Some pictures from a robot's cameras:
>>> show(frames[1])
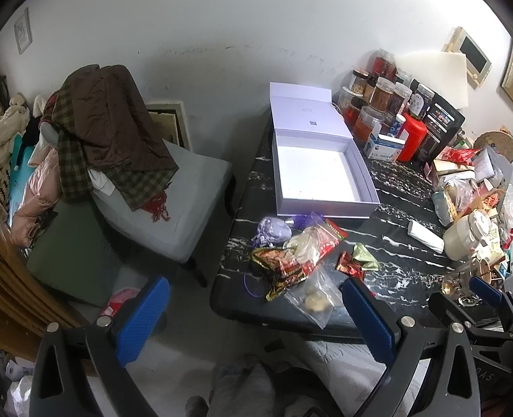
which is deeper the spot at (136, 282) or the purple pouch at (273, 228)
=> The spot at (136, 282)
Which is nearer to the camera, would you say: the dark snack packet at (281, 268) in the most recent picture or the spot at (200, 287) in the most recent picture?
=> The dark snack packet at (281, 268) in the most recent picture
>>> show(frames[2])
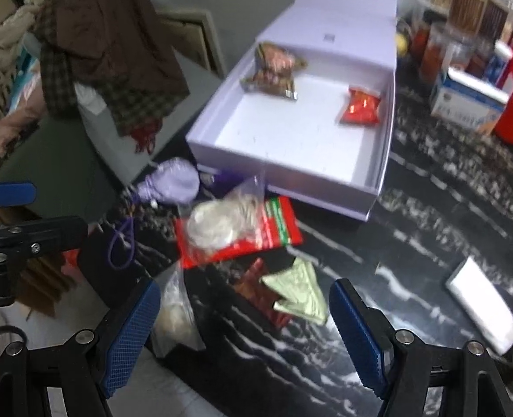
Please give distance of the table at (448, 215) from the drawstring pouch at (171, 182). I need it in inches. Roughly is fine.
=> 13 in
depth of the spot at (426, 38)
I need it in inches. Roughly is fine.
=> 14 in
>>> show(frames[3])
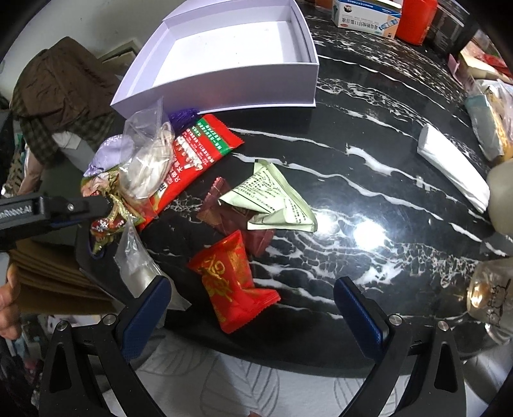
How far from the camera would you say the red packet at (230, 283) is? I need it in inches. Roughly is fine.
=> 5 in
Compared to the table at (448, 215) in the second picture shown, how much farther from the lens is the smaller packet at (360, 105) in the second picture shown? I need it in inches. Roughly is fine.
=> 2 in
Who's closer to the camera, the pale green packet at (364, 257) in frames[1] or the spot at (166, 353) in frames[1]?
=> The pale green packet at (364, 257) in frames[1]
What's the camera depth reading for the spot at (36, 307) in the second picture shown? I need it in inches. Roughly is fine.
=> 36 in
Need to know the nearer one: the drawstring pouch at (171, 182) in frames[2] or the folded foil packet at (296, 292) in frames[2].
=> The folded foil packet
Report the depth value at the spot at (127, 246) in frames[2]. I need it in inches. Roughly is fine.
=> 12 in
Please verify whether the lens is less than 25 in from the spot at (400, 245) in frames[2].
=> Yes
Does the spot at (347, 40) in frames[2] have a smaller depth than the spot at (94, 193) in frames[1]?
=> Yes
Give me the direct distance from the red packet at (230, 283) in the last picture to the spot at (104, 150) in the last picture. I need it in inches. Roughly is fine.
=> 8 in
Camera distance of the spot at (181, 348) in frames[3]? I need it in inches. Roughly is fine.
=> 7 in
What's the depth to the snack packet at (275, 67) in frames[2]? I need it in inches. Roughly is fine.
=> 14 in
